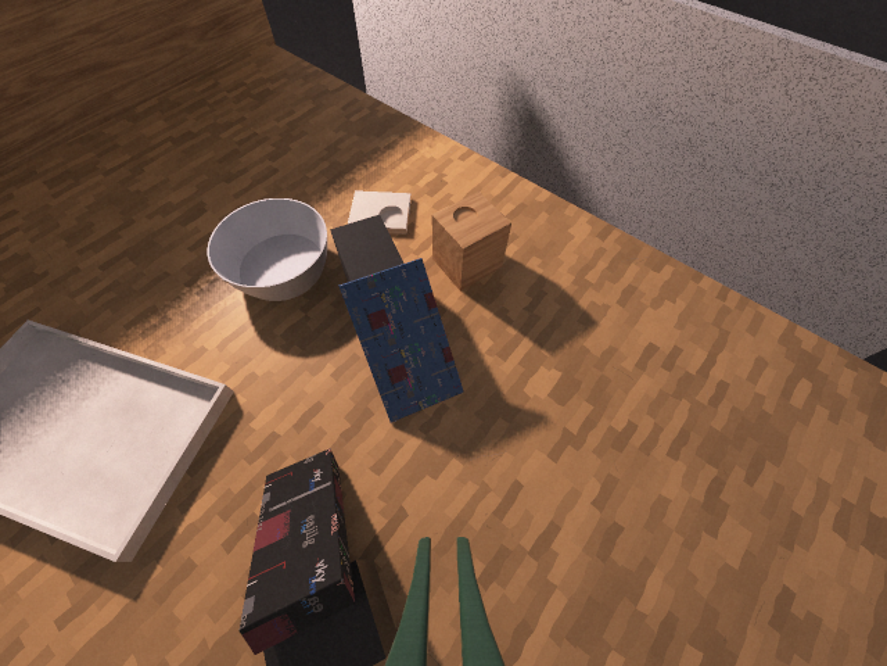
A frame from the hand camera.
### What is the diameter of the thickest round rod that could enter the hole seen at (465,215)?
about 26 mm

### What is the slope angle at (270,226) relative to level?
about 68°

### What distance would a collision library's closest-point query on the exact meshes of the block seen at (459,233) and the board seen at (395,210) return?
about 51 mm

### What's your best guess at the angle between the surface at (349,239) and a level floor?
about 0°

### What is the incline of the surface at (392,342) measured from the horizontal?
about 43°

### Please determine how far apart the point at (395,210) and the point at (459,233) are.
about 146 mm

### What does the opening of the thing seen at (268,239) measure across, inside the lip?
about 121 mm

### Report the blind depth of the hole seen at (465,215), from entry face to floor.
about 4 mm

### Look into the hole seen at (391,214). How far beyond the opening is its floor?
about 8 mm

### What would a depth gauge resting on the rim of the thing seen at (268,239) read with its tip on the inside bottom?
about 43 mm

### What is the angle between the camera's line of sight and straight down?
about 29°

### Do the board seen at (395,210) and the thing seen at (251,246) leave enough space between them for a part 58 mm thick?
nope

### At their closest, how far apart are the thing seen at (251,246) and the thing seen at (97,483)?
about 93 mm

